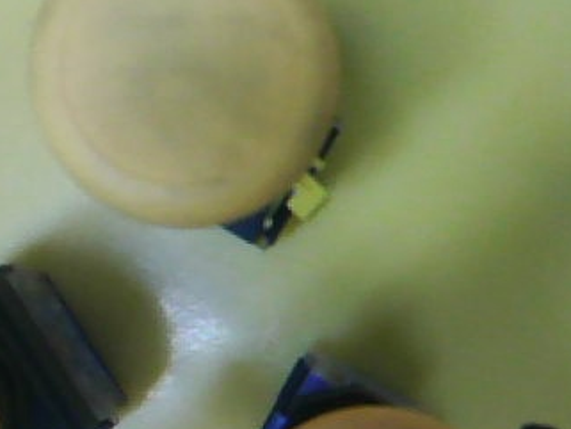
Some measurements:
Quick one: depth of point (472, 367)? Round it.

7 inches

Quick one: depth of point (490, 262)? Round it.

7 inches

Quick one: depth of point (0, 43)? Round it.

7 inches

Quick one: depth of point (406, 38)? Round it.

7 inches

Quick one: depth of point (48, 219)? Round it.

7 inches

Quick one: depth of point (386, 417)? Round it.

4 inches

